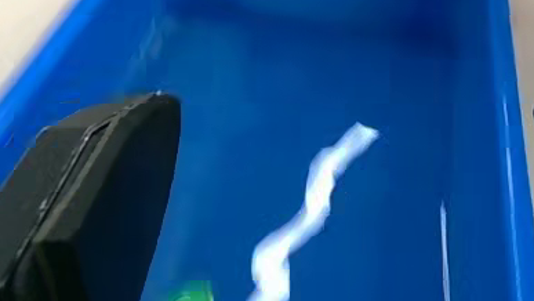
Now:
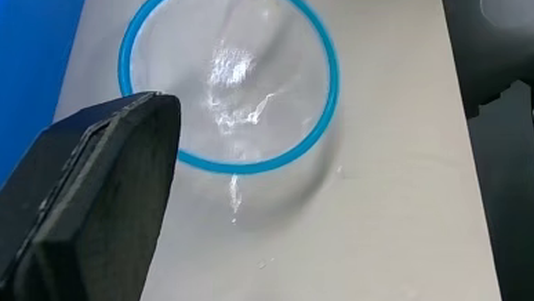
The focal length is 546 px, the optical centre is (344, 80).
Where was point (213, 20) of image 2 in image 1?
hidden
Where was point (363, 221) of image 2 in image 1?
out of view
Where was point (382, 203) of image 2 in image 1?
out of view
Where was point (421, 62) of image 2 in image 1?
out of view
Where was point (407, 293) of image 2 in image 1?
out of view
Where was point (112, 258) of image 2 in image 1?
on the gripper
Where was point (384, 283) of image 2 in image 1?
out of view
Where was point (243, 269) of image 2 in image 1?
out of view
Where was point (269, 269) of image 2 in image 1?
out of view
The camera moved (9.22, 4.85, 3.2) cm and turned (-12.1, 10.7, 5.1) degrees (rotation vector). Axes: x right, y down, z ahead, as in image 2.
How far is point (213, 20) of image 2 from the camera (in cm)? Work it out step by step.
Same point in image 1: hidden, so can't triangulate
Estimated depth: about 23.3 cm
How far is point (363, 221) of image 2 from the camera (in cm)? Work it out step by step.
Same point in image 1: out of view, so can't triangulate
Estimated depth: about 19.7 cm
